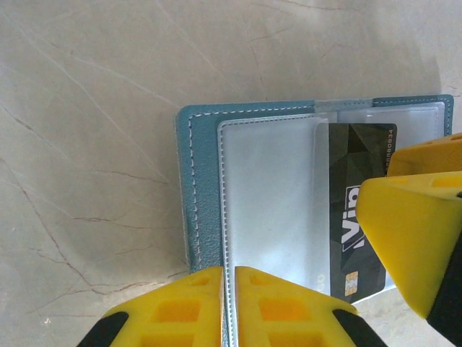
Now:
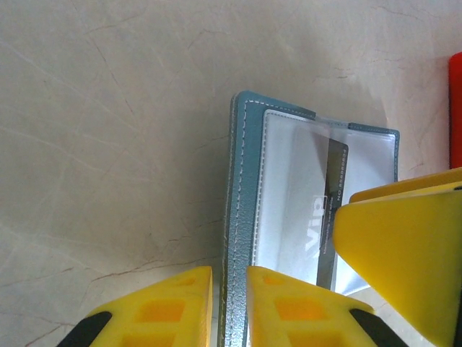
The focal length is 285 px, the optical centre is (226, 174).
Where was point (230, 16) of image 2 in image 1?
[360, 32]
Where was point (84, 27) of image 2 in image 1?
[248, 37]
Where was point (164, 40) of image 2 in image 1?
[303, 51]
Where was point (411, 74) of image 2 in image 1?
out of view
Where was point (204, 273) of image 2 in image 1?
on the gripper
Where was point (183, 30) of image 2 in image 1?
[319, 42]
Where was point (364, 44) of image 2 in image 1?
out of view
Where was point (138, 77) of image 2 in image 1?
[278, 80]
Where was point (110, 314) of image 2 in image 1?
on the gripper
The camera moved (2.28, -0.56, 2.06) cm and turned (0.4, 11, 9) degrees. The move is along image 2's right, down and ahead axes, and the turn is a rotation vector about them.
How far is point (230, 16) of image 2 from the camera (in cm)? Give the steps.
Same point in image 1: (360, 32)
Lens distortion: small
Without the rotation = (360, 32) rotated by (-0.4, -11, -9) degrees = (276, 29)
Disparity in x = 276 - 230 = 46 px
Pixels from centre = 276 - 226 = 50 px
Depth = (focal length * move right - pixels from centre * move ahead) / disparity = (285 * 2.28 - 50 * 2.06) / 46 = (649.8 - 103) / 46 = 546.8 / 46 = 11.9 cm
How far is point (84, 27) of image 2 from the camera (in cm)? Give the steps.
Same point in image 1: (248, 37)
Lens distortion: small
Without the rotation = (248, 37) rotated by (-0.4, -11, -9) degrees = (172, 41)
Disparity in x = 172 - 84 = 88 px
Pixels from centre = 172 - 226 = -54 px
Depth = (focal length * move right - pixels from centre * move ahead) / disparity = (285 * 2.28 - (-54) * 2.06) / 88 = (649.8 - (-111.24)) / 88 = 761.04 / 88 = 8.6 cm
